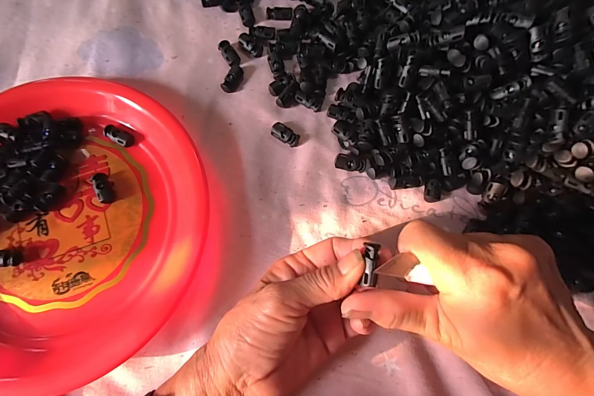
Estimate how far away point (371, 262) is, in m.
0.185
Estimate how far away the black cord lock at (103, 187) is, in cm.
27.0
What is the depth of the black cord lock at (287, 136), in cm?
28.7
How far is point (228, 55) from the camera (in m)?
0.306
